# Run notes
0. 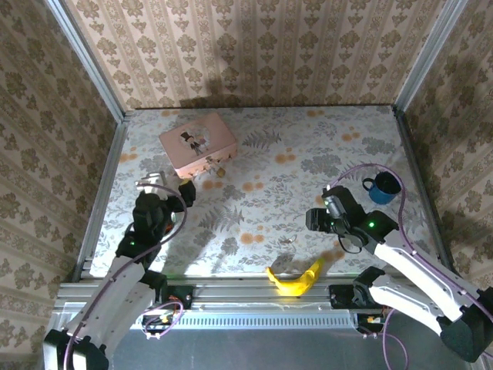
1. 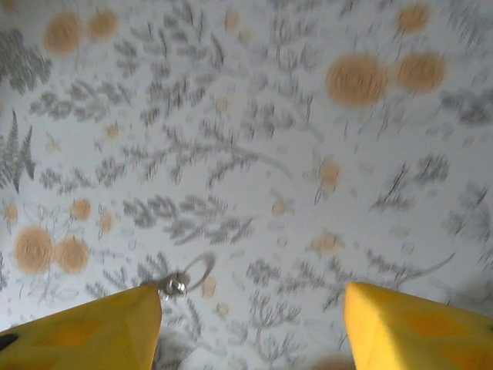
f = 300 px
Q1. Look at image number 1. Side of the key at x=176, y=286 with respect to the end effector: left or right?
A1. Left.

